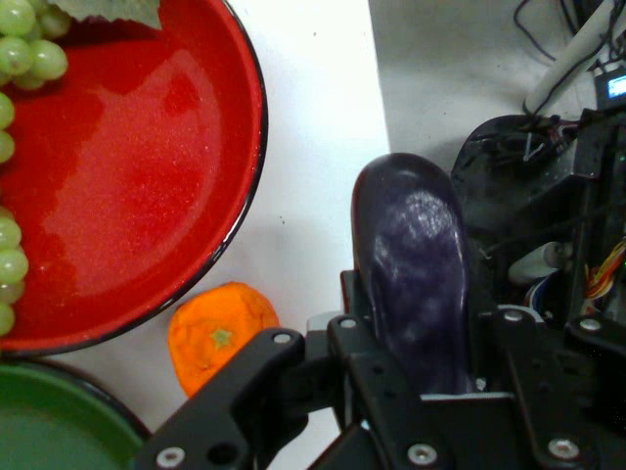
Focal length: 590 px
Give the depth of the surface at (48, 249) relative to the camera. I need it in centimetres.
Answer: Depth: 33.1 cm.
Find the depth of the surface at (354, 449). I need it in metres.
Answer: Roughly 0.103 m from the viewpoint.
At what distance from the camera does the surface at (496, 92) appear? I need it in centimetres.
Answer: Close to 92.6 cm.
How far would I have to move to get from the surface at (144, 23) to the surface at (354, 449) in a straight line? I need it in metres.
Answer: Approximately 0.299 m.
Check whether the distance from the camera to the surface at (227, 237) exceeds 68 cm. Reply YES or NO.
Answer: NO
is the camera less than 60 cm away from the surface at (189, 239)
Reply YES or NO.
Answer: YES
